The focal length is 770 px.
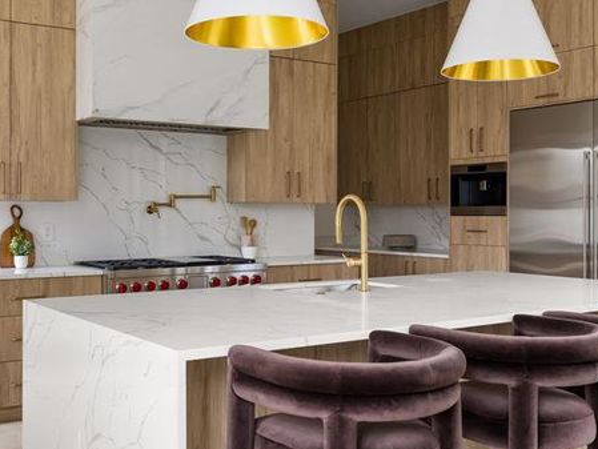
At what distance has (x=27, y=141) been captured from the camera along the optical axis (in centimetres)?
423

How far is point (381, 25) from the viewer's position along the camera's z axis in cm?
690

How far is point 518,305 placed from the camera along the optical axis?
2.69 meters

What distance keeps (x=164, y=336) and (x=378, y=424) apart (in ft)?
1.96

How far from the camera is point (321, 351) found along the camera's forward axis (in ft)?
8.16

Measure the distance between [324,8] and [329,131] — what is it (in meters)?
0.86

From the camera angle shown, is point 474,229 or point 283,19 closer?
point 283,19

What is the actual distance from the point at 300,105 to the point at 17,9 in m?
1.99

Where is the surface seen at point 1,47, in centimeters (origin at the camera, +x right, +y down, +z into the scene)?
(-163, -97, 413)

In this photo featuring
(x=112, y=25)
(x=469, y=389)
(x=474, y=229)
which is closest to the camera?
(x=469, y=389)

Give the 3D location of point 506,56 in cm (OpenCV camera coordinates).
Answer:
(75, -61, 281)

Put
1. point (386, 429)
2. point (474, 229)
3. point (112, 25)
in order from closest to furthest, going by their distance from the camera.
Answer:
1. point (386, 429)
2. point (112, 25)
3. point (474, 229)

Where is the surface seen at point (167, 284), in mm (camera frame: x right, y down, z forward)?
(-757, 342, 4380)

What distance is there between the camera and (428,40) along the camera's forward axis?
253 inches

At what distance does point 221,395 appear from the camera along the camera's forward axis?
2307 millimetres

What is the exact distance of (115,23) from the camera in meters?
4.30

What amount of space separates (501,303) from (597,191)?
92.1 inches

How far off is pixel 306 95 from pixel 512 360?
3.64 meters

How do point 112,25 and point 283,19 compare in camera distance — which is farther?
point 112,25

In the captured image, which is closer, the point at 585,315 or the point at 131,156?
the point at 585,315

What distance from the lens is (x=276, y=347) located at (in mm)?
2006

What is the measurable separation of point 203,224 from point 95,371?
2.99 meters

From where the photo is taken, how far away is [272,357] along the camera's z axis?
1756 millimetres
